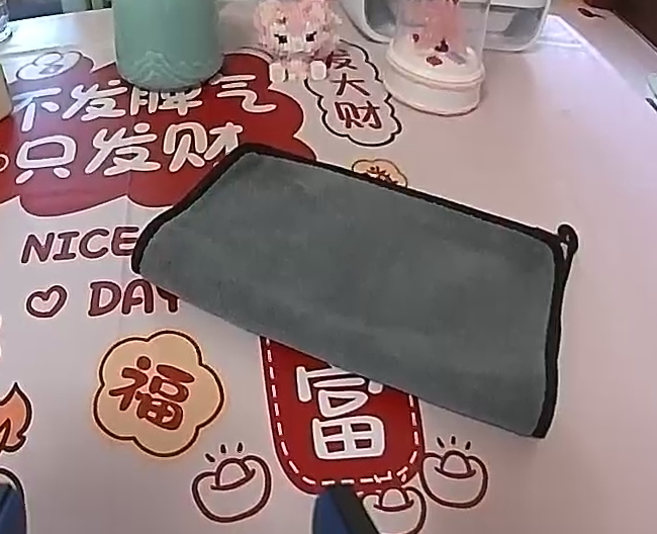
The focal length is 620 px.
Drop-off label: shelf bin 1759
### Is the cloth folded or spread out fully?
The cloth looks folded over and is lying flat.

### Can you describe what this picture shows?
A grey item with black edging lies on a pale table covering printed with red Chinese characters and drawings, with a green container and a few pink items behind it.

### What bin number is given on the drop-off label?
The label gives bin number 1759.

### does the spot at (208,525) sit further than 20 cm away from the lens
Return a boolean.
true

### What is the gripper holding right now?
Nothing

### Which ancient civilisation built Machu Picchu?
The Inca

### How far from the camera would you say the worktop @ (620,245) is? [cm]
51.1 cm

